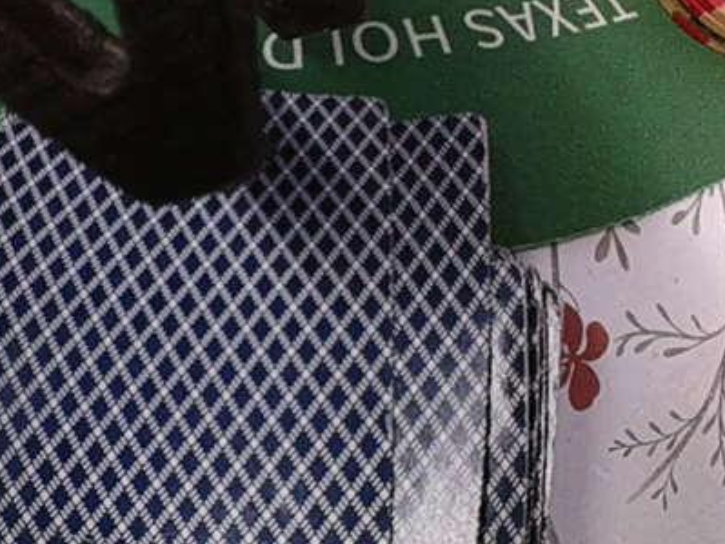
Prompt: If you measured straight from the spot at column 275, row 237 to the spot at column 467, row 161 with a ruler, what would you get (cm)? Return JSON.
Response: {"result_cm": 3.0}

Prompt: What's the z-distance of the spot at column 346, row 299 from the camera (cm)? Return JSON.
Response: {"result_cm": 7.9}

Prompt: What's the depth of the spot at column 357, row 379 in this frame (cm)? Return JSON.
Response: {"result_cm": 7.6}

